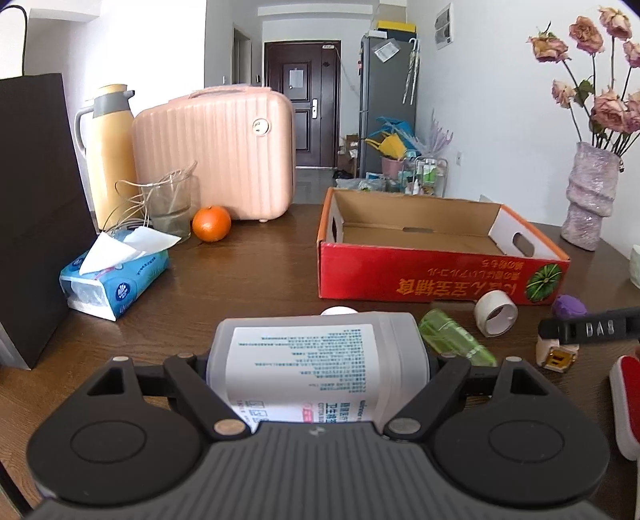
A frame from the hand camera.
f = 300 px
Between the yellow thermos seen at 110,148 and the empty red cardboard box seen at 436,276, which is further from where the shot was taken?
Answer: The farther one is the yellow thermos.
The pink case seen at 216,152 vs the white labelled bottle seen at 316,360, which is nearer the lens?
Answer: The white labelled bottle is closer to the camera.
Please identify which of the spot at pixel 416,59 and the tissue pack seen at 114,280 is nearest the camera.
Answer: The tissue pack seen at 114,280.
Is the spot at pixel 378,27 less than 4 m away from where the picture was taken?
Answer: yes
